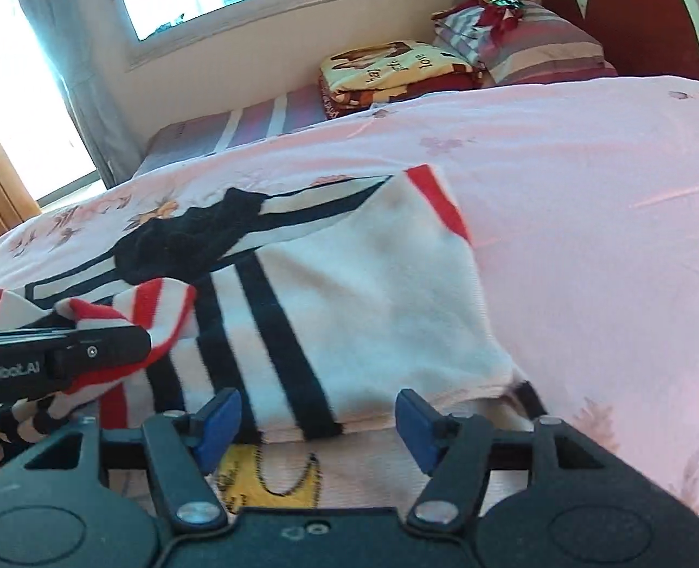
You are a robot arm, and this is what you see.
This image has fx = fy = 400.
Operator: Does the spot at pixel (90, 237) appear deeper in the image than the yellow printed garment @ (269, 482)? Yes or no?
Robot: Yes.
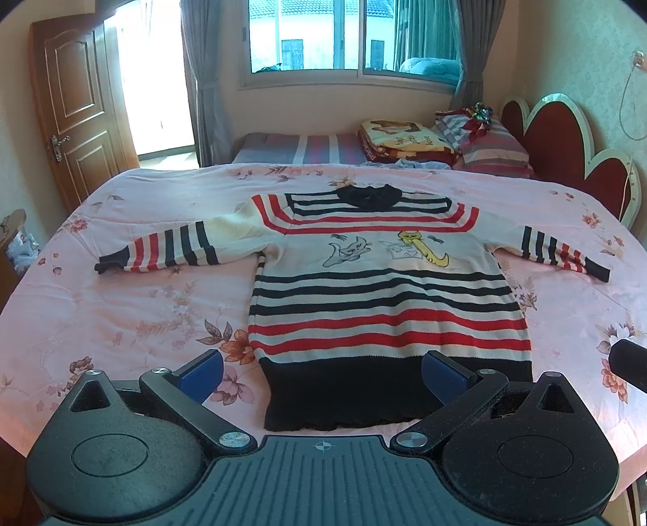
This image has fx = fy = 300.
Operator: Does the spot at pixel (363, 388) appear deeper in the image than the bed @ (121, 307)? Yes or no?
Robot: No.
